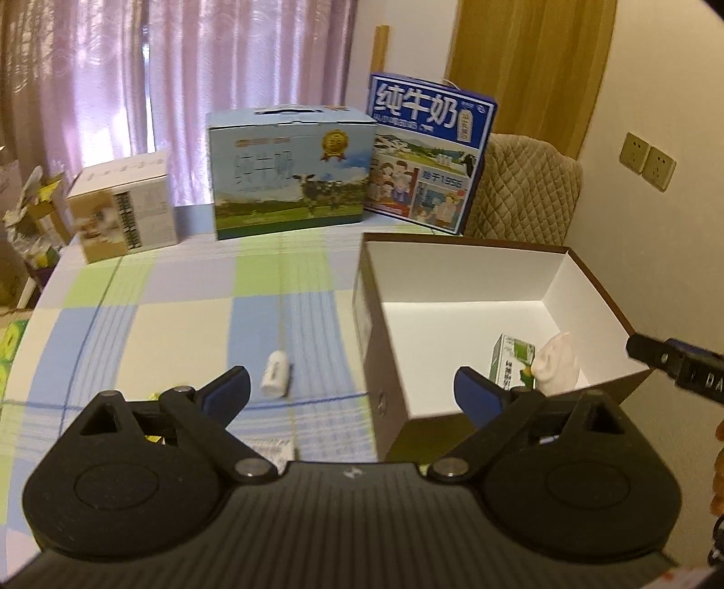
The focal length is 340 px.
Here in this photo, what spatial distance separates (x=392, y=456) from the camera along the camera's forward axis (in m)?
0.281

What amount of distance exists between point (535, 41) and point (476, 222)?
48.2 cm

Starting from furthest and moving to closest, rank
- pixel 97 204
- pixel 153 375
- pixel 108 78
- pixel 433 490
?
pixel 108 78 > pixel 97 204 > pixel 153 375 > pixel 433 490

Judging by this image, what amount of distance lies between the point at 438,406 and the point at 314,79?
52.18 inches

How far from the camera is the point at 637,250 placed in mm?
646

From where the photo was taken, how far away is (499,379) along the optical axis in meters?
0.367

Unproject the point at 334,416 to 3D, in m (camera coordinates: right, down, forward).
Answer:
(-0.020, 0.138, 0.349)

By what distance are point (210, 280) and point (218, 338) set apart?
11.6 centimetres

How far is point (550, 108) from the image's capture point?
664 mm

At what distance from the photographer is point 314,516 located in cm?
4.7

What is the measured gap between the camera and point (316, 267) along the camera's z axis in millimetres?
532

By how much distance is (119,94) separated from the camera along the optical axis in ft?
3.233

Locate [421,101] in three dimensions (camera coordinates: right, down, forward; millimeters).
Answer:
(118, -326, 517)

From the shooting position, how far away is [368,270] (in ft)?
1.202

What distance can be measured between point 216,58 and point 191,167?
0.507 m

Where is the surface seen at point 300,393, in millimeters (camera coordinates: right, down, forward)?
(-60, 118, 364)

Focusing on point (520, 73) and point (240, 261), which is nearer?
point (240, 261)

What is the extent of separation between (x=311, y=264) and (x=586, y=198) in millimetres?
823

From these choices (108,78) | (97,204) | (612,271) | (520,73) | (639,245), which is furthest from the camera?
(108,78)

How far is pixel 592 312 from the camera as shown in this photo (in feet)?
1.342

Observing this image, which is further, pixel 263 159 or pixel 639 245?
pixel 639 245

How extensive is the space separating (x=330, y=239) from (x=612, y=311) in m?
0.476

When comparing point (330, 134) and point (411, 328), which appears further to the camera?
point (330, 134)
